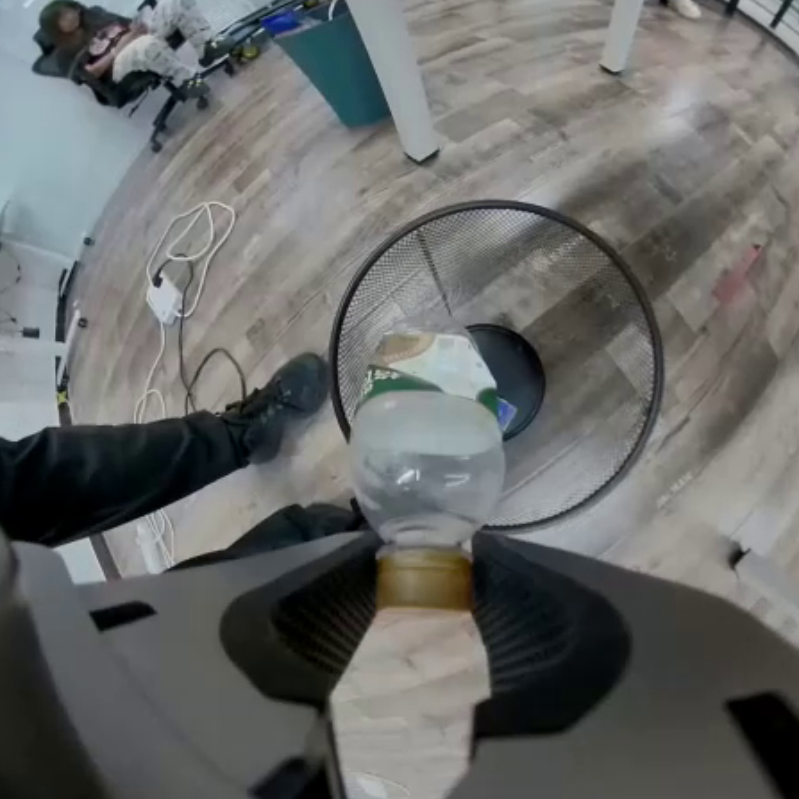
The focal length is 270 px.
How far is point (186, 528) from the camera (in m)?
0.615
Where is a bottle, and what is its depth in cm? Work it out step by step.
Location: (428, 460)
Endpoints: (351, 466), (503, 466)
Apparent span = 503 - 351 = 152 px
Real span ~ 6.4 cm
Depth = focal length * real span / apparent span = 270 * 6.4 / 152 = 11.4 cm
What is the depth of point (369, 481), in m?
0.108
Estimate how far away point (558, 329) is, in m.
0.415
